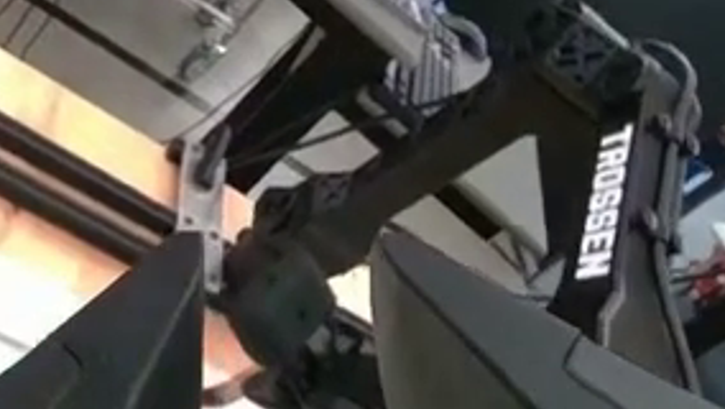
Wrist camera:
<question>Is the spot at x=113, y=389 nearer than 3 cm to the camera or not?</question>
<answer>No</answer>
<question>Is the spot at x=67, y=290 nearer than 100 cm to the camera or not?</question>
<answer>Yes</answer>
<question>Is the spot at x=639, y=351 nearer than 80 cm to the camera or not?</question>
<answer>Yes</answer>
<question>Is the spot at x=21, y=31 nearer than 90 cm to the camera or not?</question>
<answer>No</answer>
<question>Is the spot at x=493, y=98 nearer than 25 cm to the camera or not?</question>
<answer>No</answer>
